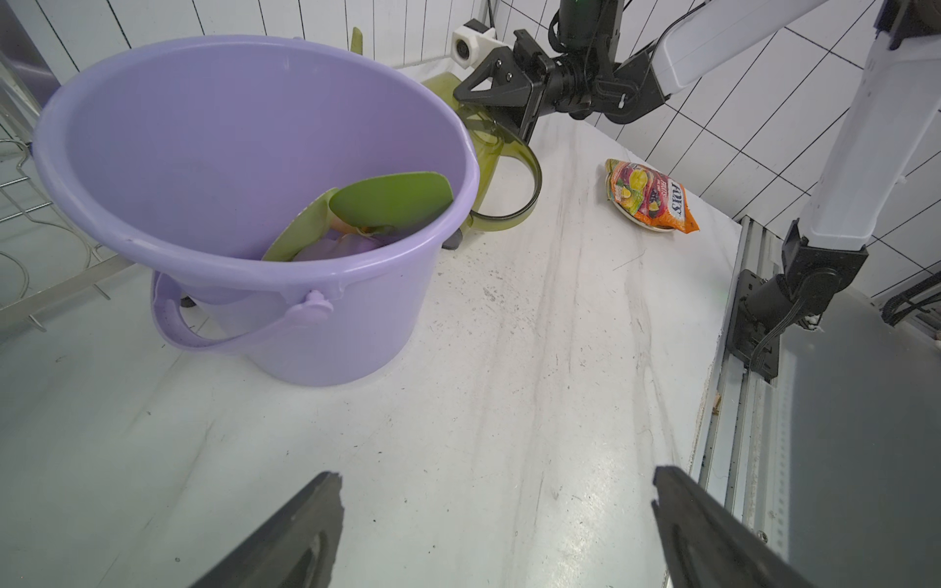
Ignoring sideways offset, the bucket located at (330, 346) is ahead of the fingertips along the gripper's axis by 5 inches.
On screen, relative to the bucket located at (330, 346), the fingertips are lower.
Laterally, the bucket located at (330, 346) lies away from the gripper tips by 4 inches left.
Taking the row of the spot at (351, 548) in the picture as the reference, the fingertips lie above it.
